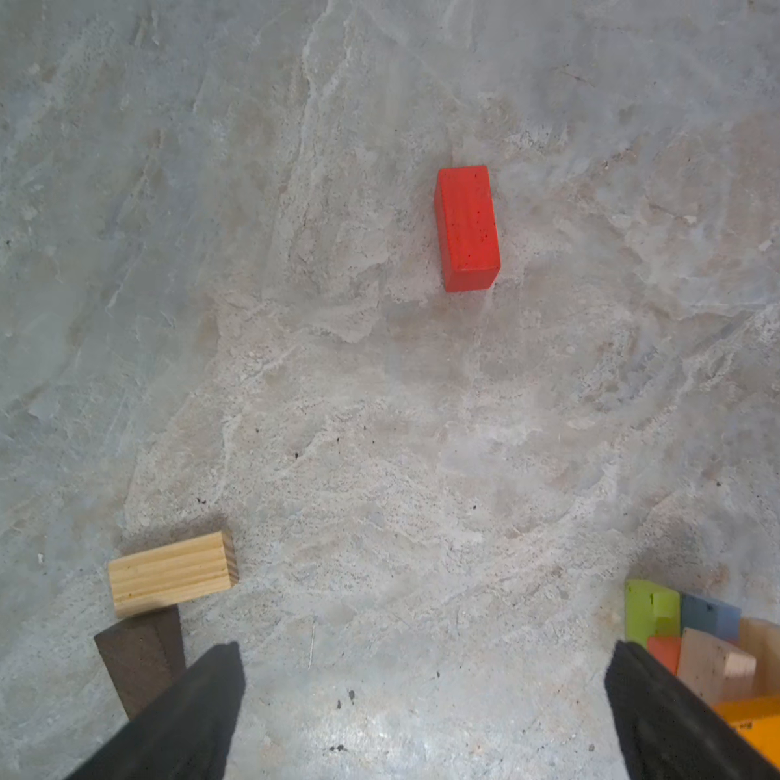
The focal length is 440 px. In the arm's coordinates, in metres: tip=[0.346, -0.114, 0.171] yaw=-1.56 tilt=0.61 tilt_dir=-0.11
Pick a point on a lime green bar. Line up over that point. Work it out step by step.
Lime green bar: pixel (652, 605)
Going straight down, the gripper lands at: (397, 550)
Gap right in the picture ~ 0.139 m
Gap up in the picture ~ -0.025 m
Picture right, in the arm's axes = (cos(yaw), sin(yaw)) = (cos(-1.56), sin(-1.56)) = (0.011, -1.000)
Picture up, in the arm's axes = (-sin(yaw), cos(yaw)) = (1.000, 0.011)
Move = gap right * picture right + gap up * picture up = 0.139 * (0.011, -1.000) + (-0.025) * (1.000, 0.011) = (-0.023, -0.139) m
Goal = tip + move = (0.346, -0.114) + (-0.023, -0.139) = (0.323, -0.253) m
Distance to move = sqrt((-0.023)**2 + (-0.139)**2) = 0.141 m
Lined up to begin with (within 0.02 m)? 0.141 >= 0.02, so no
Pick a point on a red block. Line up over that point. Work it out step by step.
Red block: pixel (462, 190)
Going straight down, the gripper lands at: (397, 550)
Gap right in the picture ~ 0.035 m
Gap up in the picture ~ 0.194 m
Picture right, in the arm's axes = (cos(yaw), sin(yaw)) = (cos(-1.56), sin(-1.56)) = (0.011, -1.000)
Picture up, in the arm's axes = (-sin(yaw), cos(yaw)) = (1.000, 0.011)
Move = gap right * picture right + gap up * picture up = 0.035 * (0.011, -1.000) + 0.194 * (1.000, 0.011) = (0.194, -0.033) m
Goal = tip + move = (0.346, -0.114) + (0.194, -0.033) = (0.540, -0.147) m
Distance to move = sqrt(0.194**2 + (-0.033)**2) = 0.197 m
Lined up to begin with (within 0.02 m)? 0.197 >= 0.02, so no
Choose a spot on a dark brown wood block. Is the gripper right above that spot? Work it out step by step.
Dark brown wood block: pixel (141, 643)
Going straight down, the gripper lands at: (397, 550)
Gap right in the picture ~ -0.129 m
Gap up in the picture ~ -0.039 m
Picture right, in the arm's axes = (cos(yaw), sin(yaw)) = (cos(-1.56), sin(-1.56)) = (0.011, -1.000)
Picture up, in the arm's axes = (-sin(yaw), cos(yaw)) = (1.000, 0.011)
Move = gap right * picture right + gap up * picture up = -0.129 * (0.011, -1.000) + (-0.039) * (1.000, 0.011) = (-0.040, 0.129) m
Goal = tip + move = (0.346, -0.114) + (-0.040, 0.129) = (0.306, 0.015) m
Distance to move = sqrt((-0.040)**2 + 0.129**2) = 0.135 m
Lined up (within 0.02 m)? 0.135 >= 0.02, so no
